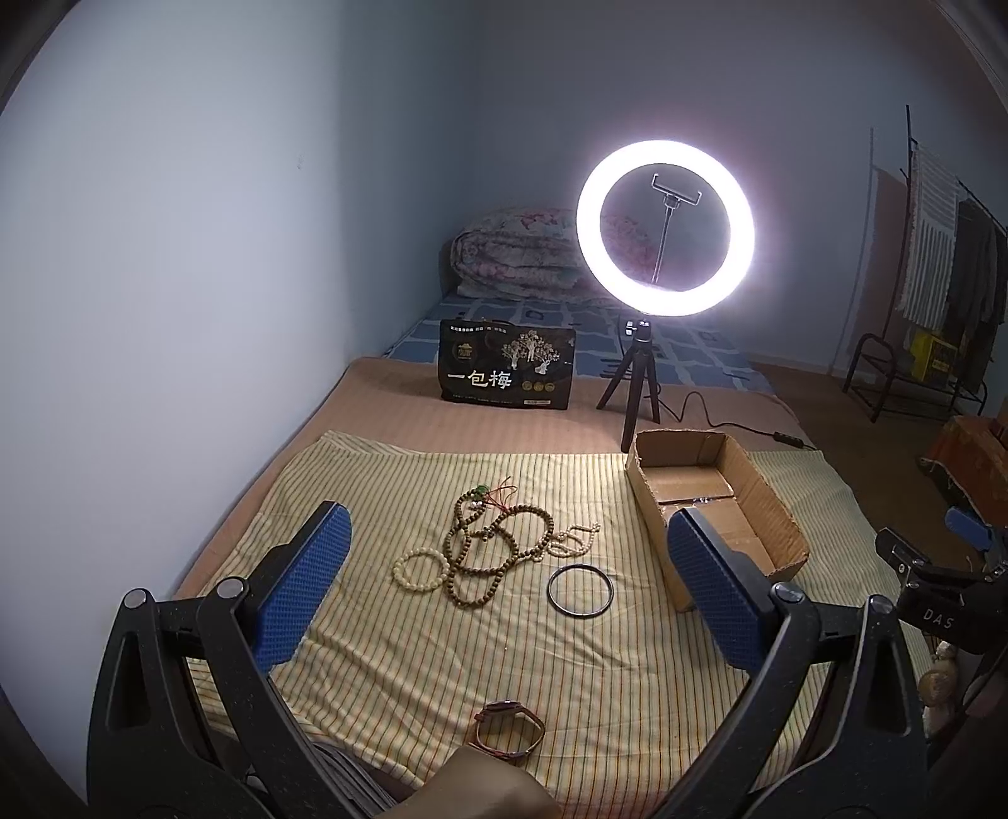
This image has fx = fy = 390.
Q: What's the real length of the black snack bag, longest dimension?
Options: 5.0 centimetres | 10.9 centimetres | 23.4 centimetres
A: 23.4 centimetres
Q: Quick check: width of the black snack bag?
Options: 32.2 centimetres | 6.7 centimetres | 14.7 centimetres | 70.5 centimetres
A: 14.7 centimetres
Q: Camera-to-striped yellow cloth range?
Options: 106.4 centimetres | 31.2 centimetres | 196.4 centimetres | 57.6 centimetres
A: 31.2 centimetres
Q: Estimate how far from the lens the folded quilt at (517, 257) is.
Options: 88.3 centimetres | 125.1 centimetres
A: 125.1 centimetres
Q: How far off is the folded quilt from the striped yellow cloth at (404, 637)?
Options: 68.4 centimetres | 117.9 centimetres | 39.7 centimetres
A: 117.9 centimetres
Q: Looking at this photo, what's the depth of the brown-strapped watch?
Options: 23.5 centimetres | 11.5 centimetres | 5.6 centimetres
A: 23.5 centimetres
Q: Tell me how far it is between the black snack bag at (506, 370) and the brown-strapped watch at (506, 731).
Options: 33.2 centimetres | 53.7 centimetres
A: 53.7 centimetres
